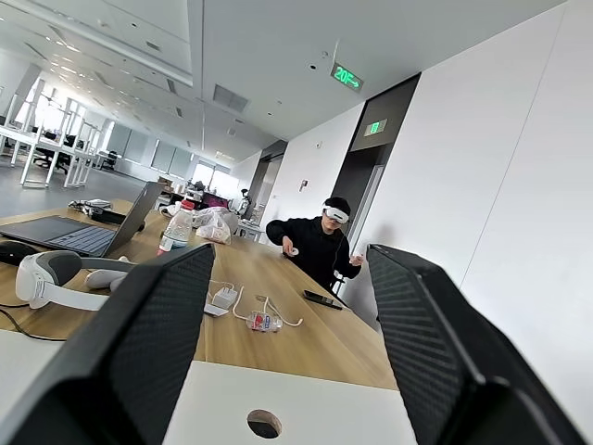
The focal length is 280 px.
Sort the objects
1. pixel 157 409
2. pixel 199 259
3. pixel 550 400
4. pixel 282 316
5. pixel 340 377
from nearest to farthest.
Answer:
pixel 550 400, pixel 157 409, pixel 199 259, pixel 340 377, pixel 282 316

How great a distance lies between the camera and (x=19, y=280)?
15.76 inches

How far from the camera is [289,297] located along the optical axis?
1.01 m

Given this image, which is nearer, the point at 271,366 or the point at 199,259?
the point at 199,259

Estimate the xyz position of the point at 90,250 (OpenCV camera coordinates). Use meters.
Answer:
(-0.556, 0.035, 0.751)

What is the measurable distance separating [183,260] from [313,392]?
489 millimetres

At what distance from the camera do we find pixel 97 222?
1082 millimetres

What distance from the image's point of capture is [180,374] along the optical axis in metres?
0.08

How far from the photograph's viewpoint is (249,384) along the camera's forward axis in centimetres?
44.7

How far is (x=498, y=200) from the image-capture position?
5.034 ft

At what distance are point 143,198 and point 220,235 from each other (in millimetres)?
656

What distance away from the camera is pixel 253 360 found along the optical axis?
52.2 centimetres

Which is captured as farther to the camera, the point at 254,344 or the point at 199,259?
the point at 254,344

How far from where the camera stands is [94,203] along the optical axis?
1.16 metres

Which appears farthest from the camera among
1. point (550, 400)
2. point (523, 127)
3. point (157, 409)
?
point (523, 127)

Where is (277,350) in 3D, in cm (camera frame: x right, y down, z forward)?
(-4.4, 23.8, 58.9)

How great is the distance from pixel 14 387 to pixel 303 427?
0.34 meters

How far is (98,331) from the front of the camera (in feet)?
0.17

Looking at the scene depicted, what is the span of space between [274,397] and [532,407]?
46.0cm

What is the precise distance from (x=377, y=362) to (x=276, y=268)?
0.77m

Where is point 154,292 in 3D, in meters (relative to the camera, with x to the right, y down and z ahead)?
(-0.033, 0.012, 0.064)

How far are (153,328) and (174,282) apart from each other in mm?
13

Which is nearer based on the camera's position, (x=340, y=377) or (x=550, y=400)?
(x=550, y=400)
